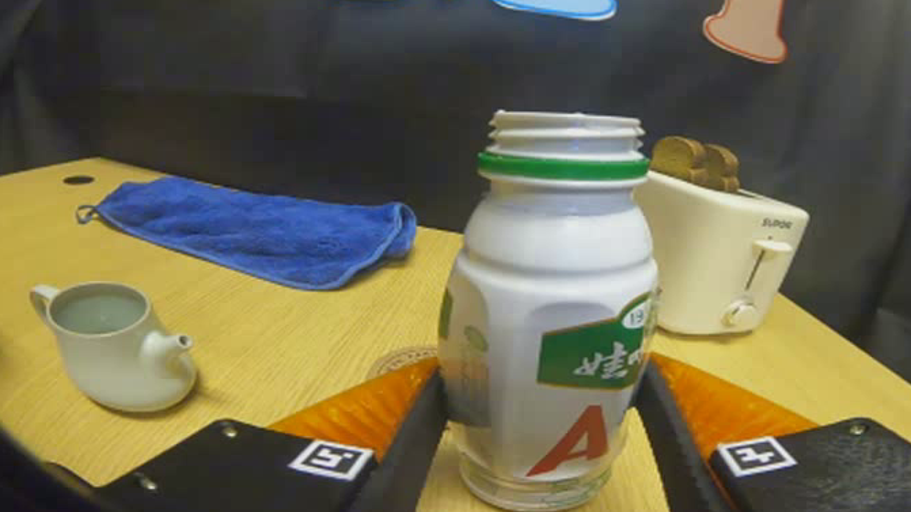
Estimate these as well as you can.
The width across the bottle works out to 55 millimeters.
